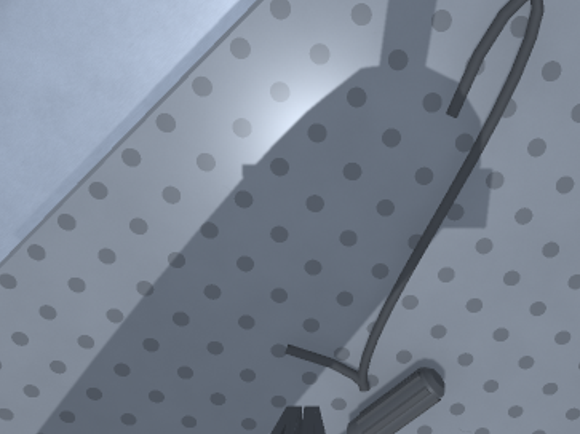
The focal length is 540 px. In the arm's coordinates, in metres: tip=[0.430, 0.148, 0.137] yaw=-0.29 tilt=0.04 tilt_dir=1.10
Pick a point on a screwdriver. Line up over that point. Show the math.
Screwdriver: pixel (393, 410)
Where the gripper would land: (326, 262)
Offset right in the image ≈ 0.033 m
Offset up in the image ≈ -0.074 m
Image right, in the arm's axes = (cos(yaw), sin(yaw)) = (cos(-0.29), sin(-0.29)) = (0.958, -0.286)
Image up, in the arm's axes = (-sin(yaw), cos(yaw)) = (0.286, 0.958)
Move = offset right × image right + offset up × image up = 0.033 × (0.958, -0.286) + (-0.074) × (0.286, 0.958) = (0.010, -0.080) m
Target = tip + move = (0.430, 0.148) + (0.010, -0.080) = (0.440, 0.068) m
Length of the move = √(0.010² + (-0.080)²) = 0.081 m
Already lined up (within 0.02 m)? 0.081 ≥ 0.02, so no
